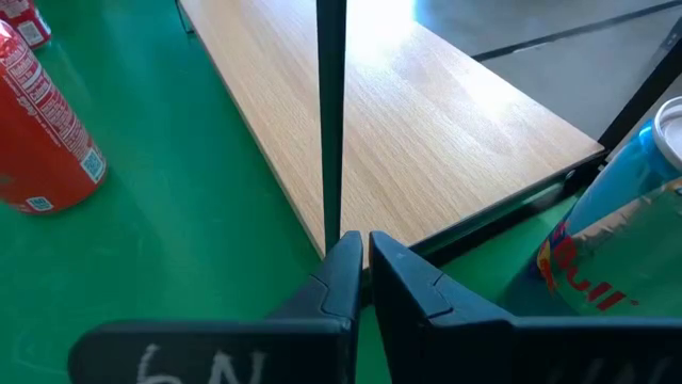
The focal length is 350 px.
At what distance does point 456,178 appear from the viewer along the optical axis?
0.204 m

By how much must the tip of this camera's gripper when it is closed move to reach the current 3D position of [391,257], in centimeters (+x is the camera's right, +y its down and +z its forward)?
(0.2, -0.2, -2.3)

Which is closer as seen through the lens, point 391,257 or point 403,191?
point 391,257

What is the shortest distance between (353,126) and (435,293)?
178 mm

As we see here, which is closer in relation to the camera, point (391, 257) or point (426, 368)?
point (426, 368)

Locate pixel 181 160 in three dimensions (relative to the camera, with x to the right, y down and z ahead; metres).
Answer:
(-0.126, -0.025, 0.277)

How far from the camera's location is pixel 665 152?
0.092 m

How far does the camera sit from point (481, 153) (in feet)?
0.714

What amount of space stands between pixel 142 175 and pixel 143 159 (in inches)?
0.72

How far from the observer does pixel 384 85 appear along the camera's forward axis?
26.4 cm

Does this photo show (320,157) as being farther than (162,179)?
No

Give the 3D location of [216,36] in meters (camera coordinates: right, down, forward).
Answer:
(-0.110, -0.140, 0.310)

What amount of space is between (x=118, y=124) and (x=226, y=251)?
179 millimetres

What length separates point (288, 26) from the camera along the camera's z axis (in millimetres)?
326

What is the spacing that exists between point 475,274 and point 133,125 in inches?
11.94

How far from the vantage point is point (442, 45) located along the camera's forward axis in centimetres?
30.4

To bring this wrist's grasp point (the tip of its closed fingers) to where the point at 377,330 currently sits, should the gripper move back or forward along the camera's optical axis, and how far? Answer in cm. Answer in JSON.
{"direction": "forward", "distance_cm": 8.0}

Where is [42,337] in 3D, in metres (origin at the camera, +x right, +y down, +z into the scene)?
(-0.164, 0.080, 0.189)

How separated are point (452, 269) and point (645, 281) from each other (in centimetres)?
11.3

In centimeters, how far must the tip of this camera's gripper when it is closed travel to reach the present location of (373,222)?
7.5

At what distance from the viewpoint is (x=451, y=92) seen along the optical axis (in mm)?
260

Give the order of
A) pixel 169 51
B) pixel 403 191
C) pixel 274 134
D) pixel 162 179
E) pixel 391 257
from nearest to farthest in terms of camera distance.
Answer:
1. pixel 391 257
2. pixel 403 191
3. pixel 274 134
4. pixel 162 179
5. pixel 169 51

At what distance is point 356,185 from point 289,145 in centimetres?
5.4

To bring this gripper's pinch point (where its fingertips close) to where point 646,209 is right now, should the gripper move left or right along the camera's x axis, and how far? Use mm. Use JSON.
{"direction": "right", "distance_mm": 78}

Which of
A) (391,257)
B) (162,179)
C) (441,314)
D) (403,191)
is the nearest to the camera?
(441,314)

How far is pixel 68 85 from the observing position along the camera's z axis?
34.6cm

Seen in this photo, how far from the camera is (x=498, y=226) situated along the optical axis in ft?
0.770
